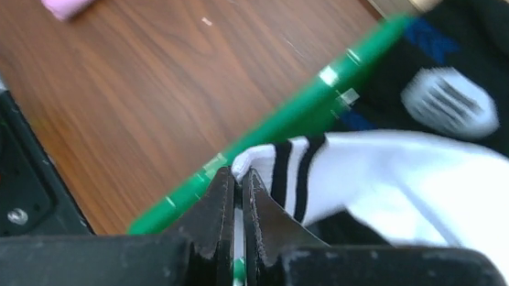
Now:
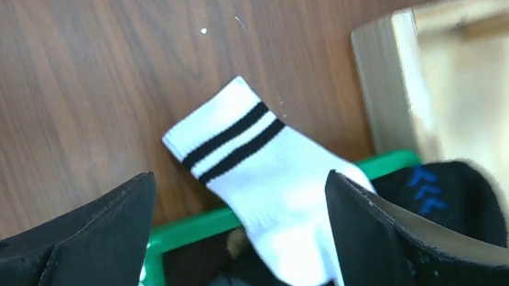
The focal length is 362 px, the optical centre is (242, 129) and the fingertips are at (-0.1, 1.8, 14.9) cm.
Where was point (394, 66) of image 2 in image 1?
out of view
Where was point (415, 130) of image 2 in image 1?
out of view
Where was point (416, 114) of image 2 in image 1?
out of view
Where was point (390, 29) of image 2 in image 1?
out of view
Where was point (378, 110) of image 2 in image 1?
[379, 2]
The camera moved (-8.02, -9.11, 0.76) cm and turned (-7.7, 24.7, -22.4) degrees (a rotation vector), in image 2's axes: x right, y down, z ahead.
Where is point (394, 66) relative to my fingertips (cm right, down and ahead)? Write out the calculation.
Match in image 1: out of view, so can't triangulate
Depth ~ 23.9 cm
Right of the camera = (x - centre x) * depth / focal length = (394 - 242) * 23.9 / 362 = 10.0 cm
Down from the camera = (y - centre y) * depth / focal length = (66 - 129) * 23.9 / 362 = -4.2 cm
From the fingertips = (right, down, depth) - fingertips = (10.0, -4.2, 23.9) - (-0.1, 1.8, 14.9) = (10.1, -6.0, 9.0) cm
Between the fingers? no
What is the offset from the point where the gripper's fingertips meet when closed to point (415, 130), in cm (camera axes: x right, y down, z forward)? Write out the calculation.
Match in image 1: out of view, so can't triangulate
Depth ~ 23.7 cm
Right of the camera = (x - centre x) * depth / focal length = (415 - 242) * 23.7 / 362 = 11.3 cm
Down from the camera = (y - centre y) * depth / focal length = (130 - 129) * 23.7 / 362 = 0.1 cm
From the fingertips = (right, down, depth) - fingertips = (11.3, 0.1, 23.7) - (-0.1, 1.8, 14.9) = (11.4, -1.7, 8.8) cm
Between the fingers? no
